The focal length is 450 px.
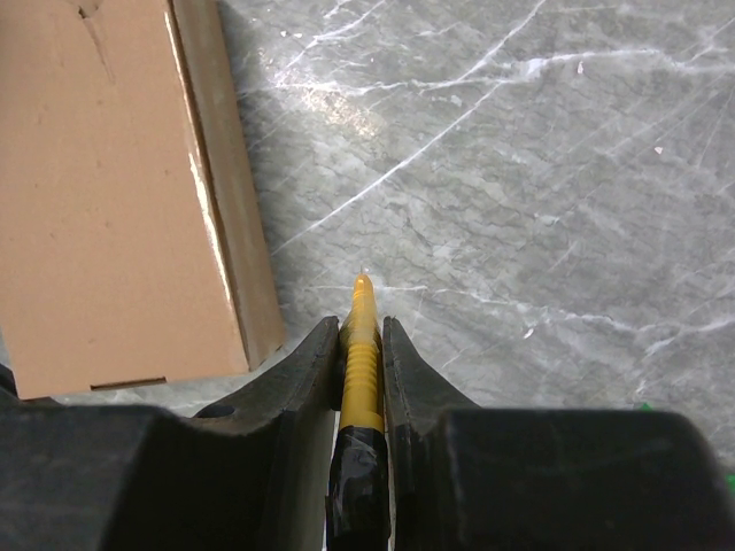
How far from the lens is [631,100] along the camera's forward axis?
0.993 feet

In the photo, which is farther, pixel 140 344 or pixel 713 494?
pixel 140 344

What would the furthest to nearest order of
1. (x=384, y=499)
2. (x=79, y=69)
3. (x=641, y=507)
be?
(x=79, y=69) > (x=384, y=499) > (x=641, y=507)

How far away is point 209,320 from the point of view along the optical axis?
0.292 meters

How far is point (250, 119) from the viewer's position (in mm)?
334

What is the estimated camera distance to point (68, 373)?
1.025 feet

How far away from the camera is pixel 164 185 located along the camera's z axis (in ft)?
0.926

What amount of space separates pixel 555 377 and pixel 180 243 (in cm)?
28.0

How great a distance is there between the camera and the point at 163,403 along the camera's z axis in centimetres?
37.9

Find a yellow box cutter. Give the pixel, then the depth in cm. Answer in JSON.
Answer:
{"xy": [362, 346], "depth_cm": 13.0}

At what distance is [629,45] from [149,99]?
1.024 ft

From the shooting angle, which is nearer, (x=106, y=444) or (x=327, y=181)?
(x=106, y=444)

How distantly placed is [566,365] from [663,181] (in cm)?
14.5

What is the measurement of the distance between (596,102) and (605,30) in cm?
4.6

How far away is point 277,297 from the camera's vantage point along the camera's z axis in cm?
35.1

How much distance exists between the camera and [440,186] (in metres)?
0.326

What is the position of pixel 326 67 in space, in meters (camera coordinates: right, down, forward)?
(-0.035, -0.147, 0.322)

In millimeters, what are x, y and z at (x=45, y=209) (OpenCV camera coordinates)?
(-219, -42, 296)
